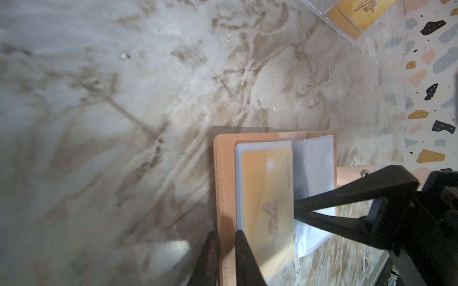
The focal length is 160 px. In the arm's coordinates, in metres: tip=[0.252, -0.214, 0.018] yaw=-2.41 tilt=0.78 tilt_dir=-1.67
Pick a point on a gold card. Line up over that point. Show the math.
Gold card: pixel (266, 198)
Spot straight below the gripper: (226, 239)
Error right in the image ~ 0.029 m
Error up in the image ~ 0.019 m
Image right, in the arm's axes = (cos(yaw), sin(yaw)) = (cos(-2.41), sin(-2.41)) = (-0.744, -0.668)
Image up, in the arm's axes = (-sin(yaw), cos(yaw)) = (0.668, -0.744)
Move = error right * image right + error up * image up = 0.029 * (-0.744, -0.668) + 0.019 * (0.668, -0.744) = (-0.009, -0.034) m
Goal = tip + move = (0.252, -0.214) + (-0.009, -0.034) = (0.243, -0.248) m
Length of the move = sqrt((-0.009)**2 + (-0.034)**2) = 0.035 m
Lined up before the move (within 0.02 m)? 0.035 >= 0.02, so no
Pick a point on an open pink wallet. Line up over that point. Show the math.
Open pink wallet: pixel (224, 188)
Spot straight below the gripper: (226, 239)
Error right in the image ~ -0.002 m
Error up in the image ~ 0.029 m
Image right, in the arm's axes = (cos(yaw), sin(yaw)) = (cos(-2.41), sin(-2.41)) = (-0.744, -0.668)
Image up, in the arm's axes = (-sin(yaw), cos(yaw)) = (0.668, -0.744)
Move = error right * image right + error up * image up = -0.002 * (-0.744, -0.668) + 0.029 * (0.668, -0.744) = (0.021, -0.020) m
Goal = tip + move = (0.252, -0.214) + (0.021, -0.020) = (0.273, -0.234) m
Length of the move = sqrt(0.021**2 + (-0.020)**2) = 0.029 m
Lined up before the move (within 0.02 m)? 0.029 >= 0.02, so no
